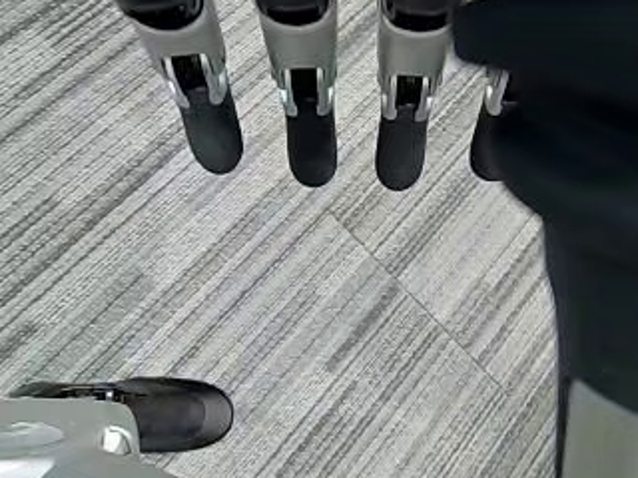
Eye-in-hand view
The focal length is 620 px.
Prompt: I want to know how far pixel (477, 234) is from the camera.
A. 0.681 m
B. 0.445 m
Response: A.

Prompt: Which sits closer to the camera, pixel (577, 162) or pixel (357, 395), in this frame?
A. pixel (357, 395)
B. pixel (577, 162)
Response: B.

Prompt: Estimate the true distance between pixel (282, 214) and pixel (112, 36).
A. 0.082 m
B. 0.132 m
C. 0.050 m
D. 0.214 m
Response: D.

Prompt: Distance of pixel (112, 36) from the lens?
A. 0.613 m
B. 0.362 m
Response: A.

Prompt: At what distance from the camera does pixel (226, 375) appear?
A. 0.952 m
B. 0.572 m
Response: B.

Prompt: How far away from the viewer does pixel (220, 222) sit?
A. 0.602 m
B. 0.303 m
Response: A.

